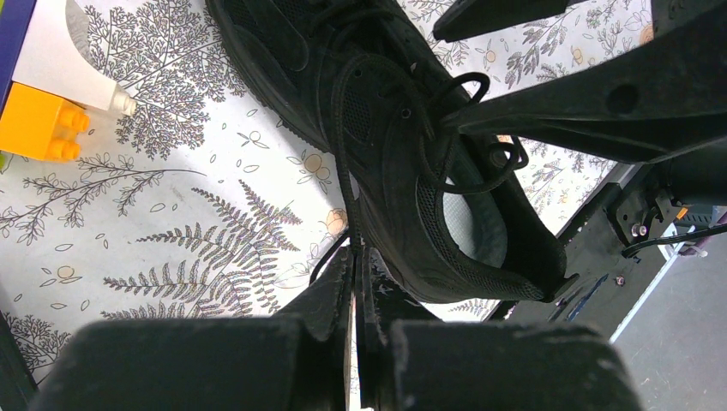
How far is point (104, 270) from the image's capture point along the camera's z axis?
8.35 inches

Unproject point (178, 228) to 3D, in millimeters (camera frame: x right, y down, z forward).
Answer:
(-115, 12, 225)

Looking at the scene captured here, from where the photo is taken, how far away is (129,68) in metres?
0.210

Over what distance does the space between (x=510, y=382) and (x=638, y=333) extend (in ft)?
1.557

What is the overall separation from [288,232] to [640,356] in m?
0.409

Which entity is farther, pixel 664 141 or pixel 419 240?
pixel 419 240

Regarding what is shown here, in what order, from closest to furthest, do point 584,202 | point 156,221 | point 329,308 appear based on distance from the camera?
point 329,308, point 156,221, point 584,202

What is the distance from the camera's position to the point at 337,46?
17.6 centimetres

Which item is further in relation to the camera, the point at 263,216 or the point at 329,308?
the point at 263,216

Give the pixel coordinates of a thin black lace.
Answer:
[341,176]

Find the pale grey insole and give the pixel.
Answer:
(466, 223)

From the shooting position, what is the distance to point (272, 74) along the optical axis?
19.9 centimetres

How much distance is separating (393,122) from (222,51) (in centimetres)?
12.8

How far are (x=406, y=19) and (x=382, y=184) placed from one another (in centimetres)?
8.4

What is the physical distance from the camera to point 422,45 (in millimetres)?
183

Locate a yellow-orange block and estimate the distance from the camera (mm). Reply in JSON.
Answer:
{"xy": [39, 124], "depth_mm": 172}

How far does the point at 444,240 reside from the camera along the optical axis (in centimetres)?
19.0

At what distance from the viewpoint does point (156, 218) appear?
0.220 meters

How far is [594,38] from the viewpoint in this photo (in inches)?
13.45

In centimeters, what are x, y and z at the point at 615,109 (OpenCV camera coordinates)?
(6.9, -2.8, 10.1)
